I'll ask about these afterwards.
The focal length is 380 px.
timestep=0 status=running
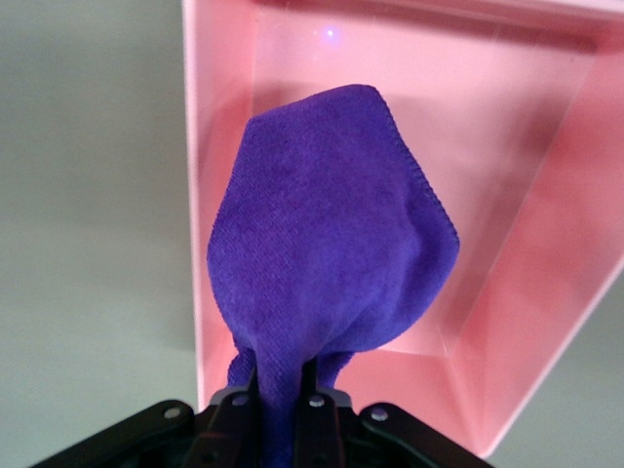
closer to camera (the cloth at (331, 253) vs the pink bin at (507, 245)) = the cloth
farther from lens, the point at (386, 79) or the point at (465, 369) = the point at (465, 369)
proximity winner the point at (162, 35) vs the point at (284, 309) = the point at (284, 309)
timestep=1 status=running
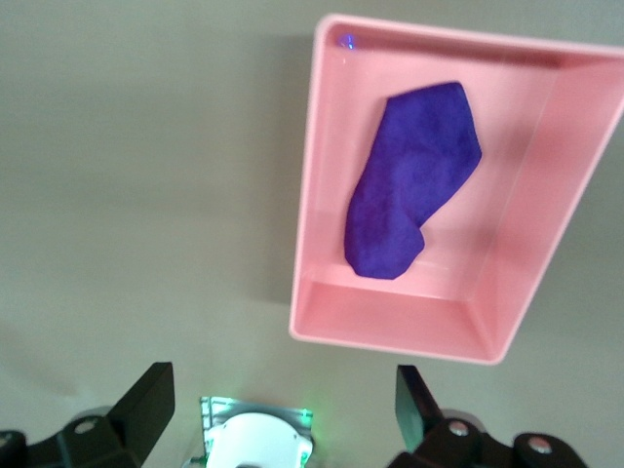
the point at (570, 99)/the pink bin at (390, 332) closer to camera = the point at (570, 99)
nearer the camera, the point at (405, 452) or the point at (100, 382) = the point at (405, 452)
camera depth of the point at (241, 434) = 623 millimetres
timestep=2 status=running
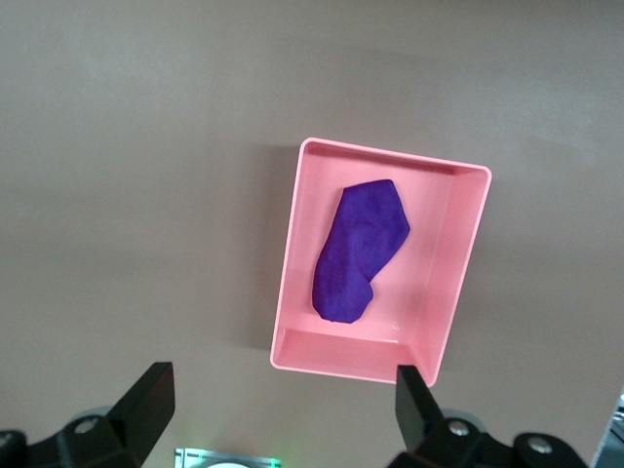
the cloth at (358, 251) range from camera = 566 millimetres
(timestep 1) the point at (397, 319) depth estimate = 465 millimetres
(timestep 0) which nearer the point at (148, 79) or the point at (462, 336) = the point at (148, 79)
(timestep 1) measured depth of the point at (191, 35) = 379 millimetres
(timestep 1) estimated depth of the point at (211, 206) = 471 millimetres
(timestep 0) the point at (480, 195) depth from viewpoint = 294 millimetres
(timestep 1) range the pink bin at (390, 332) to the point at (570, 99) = 299 millimetres
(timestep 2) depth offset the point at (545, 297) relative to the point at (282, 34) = 99 millimetres
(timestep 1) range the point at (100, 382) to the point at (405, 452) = 723 millimetres
